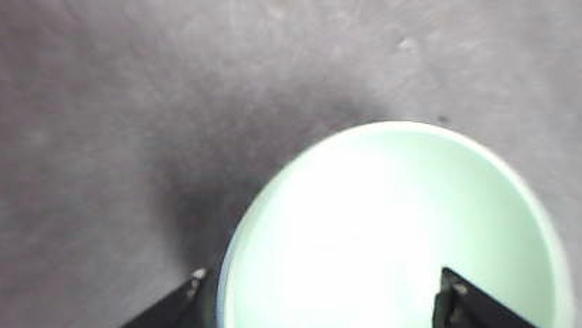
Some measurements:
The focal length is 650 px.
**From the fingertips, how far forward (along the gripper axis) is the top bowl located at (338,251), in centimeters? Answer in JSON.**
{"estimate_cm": 15.2}

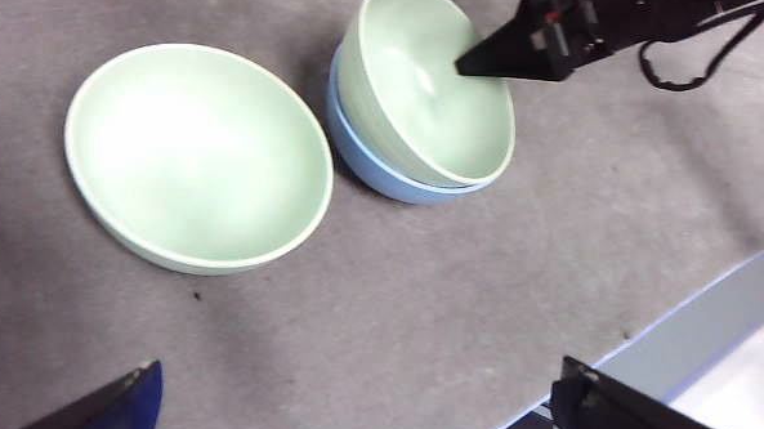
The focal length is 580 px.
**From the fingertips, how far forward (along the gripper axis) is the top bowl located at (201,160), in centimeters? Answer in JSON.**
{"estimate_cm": 24.6}

